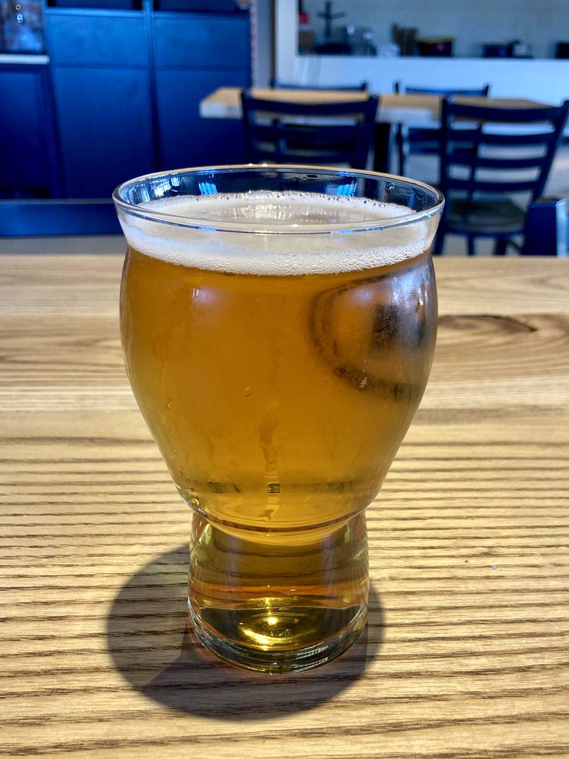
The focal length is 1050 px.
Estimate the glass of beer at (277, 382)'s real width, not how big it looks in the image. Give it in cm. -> 8.0 cm
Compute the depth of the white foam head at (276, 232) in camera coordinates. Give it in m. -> 0.259 m
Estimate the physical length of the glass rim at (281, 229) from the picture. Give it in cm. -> 8.5 cm
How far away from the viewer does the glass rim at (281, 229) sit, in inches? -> 10.2 in
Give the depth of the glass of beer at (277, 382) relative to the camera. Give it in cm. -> 27.2 cm
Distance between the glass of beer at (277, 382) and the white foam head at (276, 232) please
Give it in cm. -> 3.9 cm
